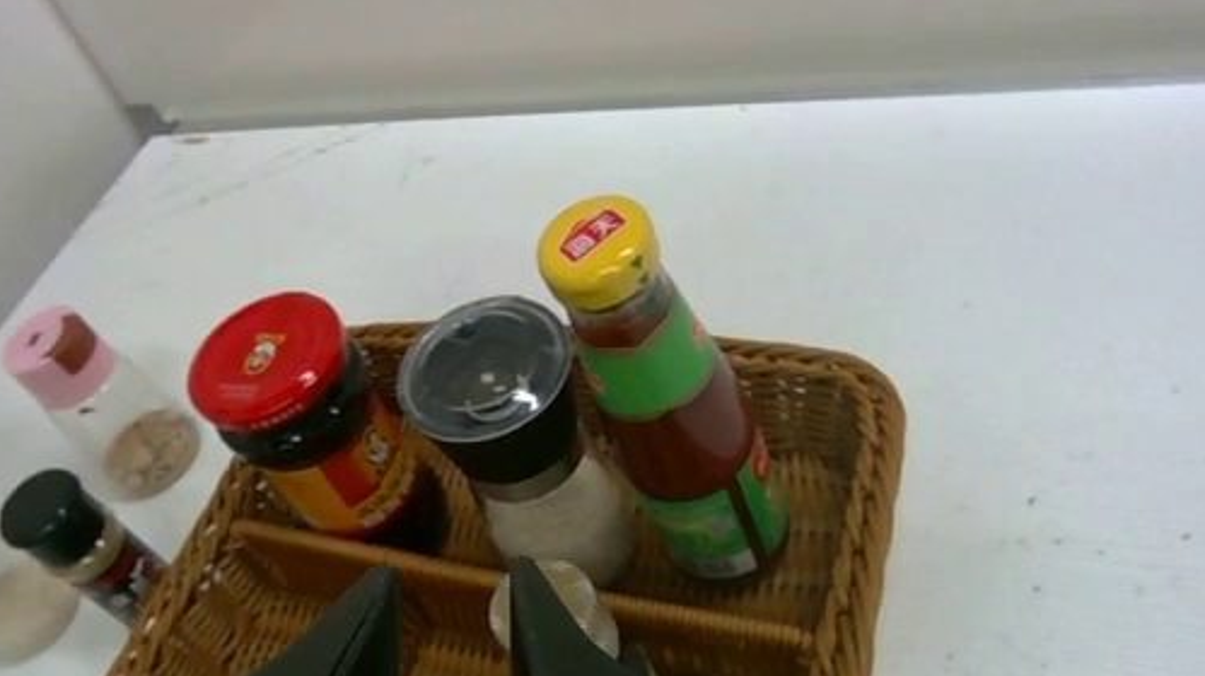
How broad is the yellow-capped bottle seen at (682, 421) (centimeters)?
4.3
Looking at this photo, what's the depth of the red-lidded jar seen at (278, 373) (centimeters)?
35.7
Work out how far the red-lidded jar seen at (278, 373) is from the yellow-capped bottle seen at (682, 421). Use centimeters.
15.2
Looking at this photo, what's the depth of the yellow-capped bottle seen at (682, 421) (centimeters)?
30.1
